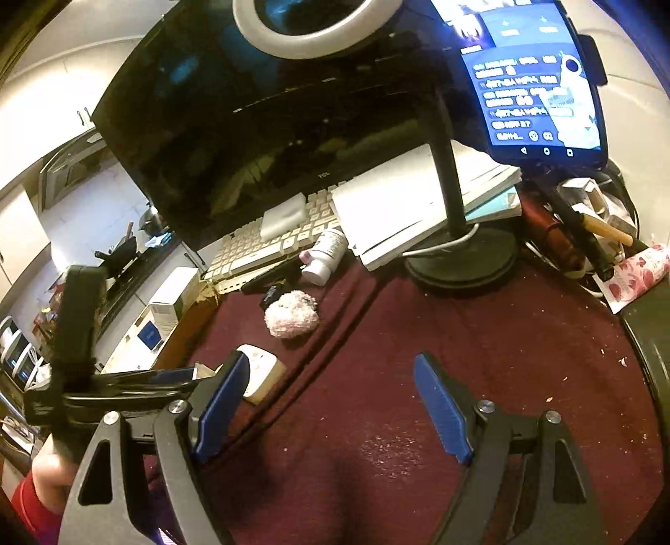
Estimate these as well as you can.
whether the spot at pixel (546, 267) is farther from the viewer than the spot at pixel (446, 462)
a: Yes
b: No

a: Yes

I want to know how far the spot at pixel (546, 267) is from the spot at pixel (138, 372).
a: 29 inches
b: 7 inches
c: 58 inches
d: 14 inches

d: 14 inches

Can you tell if the spot at pixel (329, 393) is more than 5 inches away from the camera?
a: No
b: Yes

b: Yes

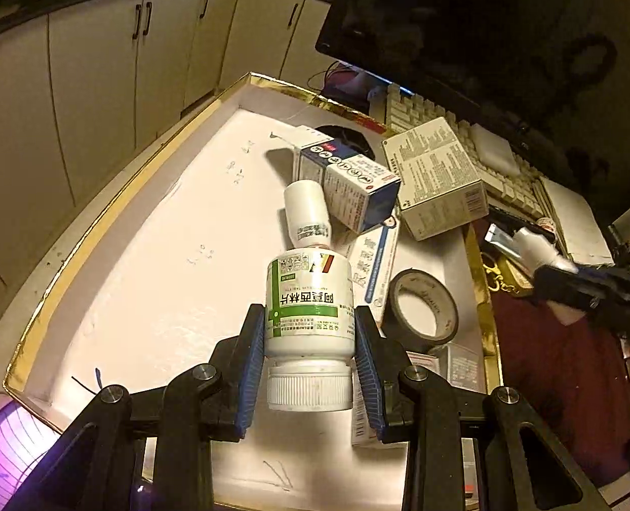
whether the spot at pixel (94, 84) is farther from the viewer than the spot at pixel (144, 225)
a: Yes
b: No

a: Yes

I want to know how far the spot at pixel (549, 108) is from the spot at pixel (321, 472).
a: 7 inches
b: 21 inches
c: 12 inches

b: 21 inches

Can you tell if the spot at pixel (549, 108) is more than 8.1 inches away from the camera?
a: No
b: Yes

b: Yes

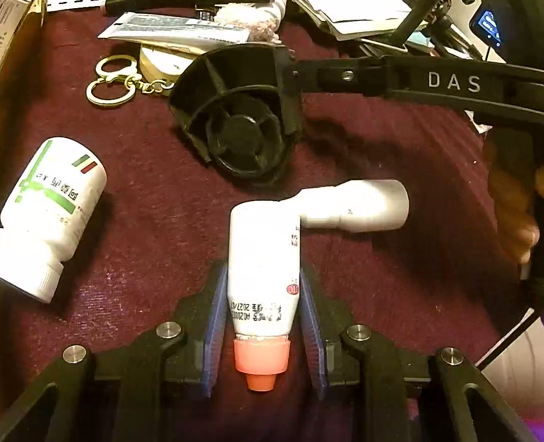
whether the spot at pixel (272, 208) is farther from the viewer than the spot at pixel (399, 47)
a: No
b: Yes

a: No

I want to know how far the spot at pixel (399, 47) is from the spot at pixel (206, 159).
a: 11 inches
b: 3 inches
c: 19 inches
d: 6 inches

a: 11 inches

Can you tell if the spot at pixel (402, 80) is more than 2 inches away from the camera?
a: No
b: Yes

b: Yes

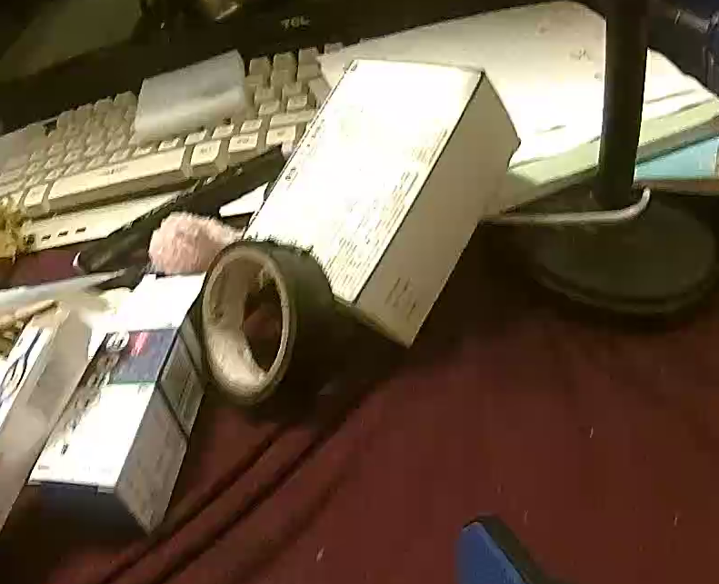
whether the spot at pixel (511, 55) is farther from the viewer than the spot at pixel (533, 447)
a: No
b: Yes

b: Yes

I want to know how far the spot at pixel (238, 309) is from the spot at pixel (611, 550).
a: 6 inches
b: 4 inches

a: 6 inches

Can you tell if the spot at pixel (611, 550) is more than 10 inches away from the camera?
a: No
b: Yes

a: No

